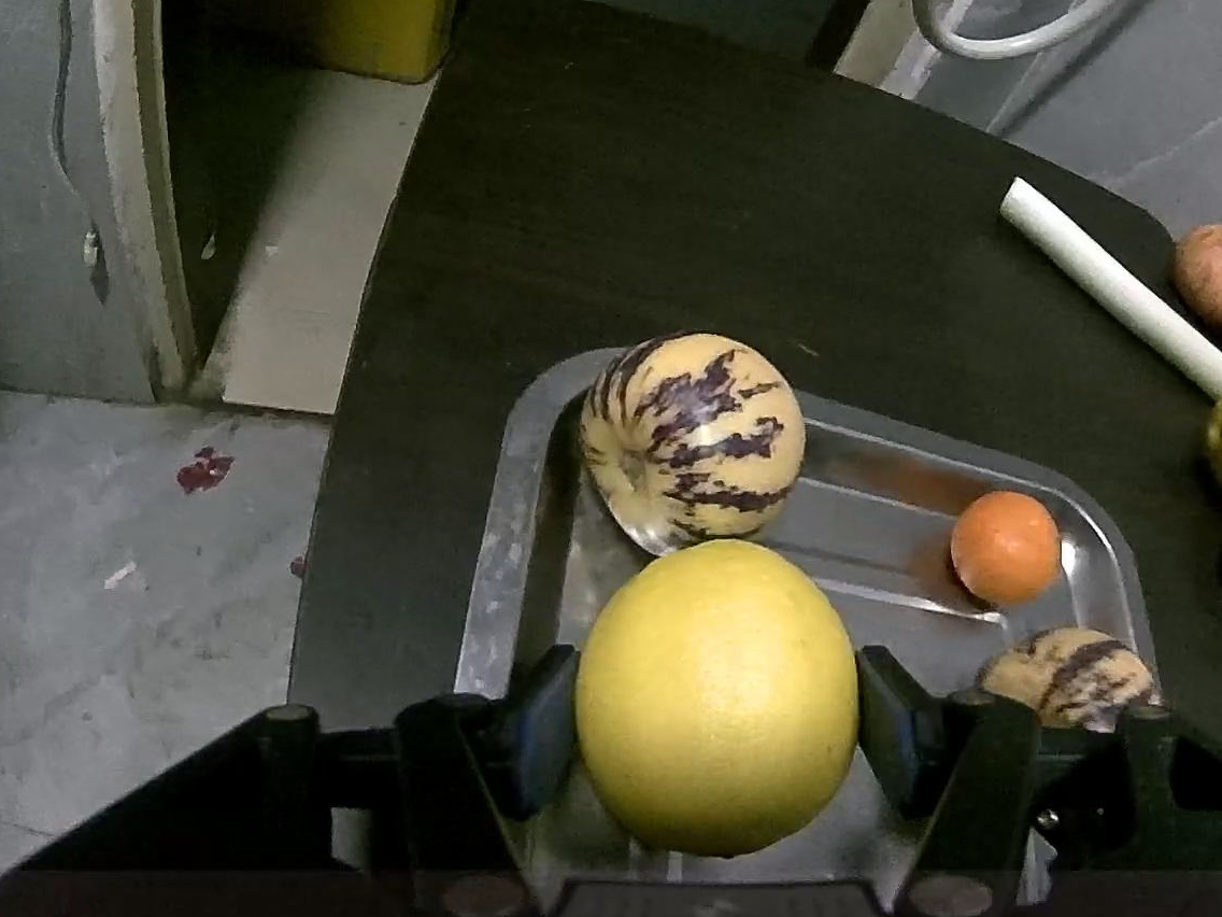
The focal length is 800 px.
Of the yellow grapefruit and the steel tray, the one nearer the lens is the yellow grapefruit.
The true width of the yellow grapefruit is 47mm.
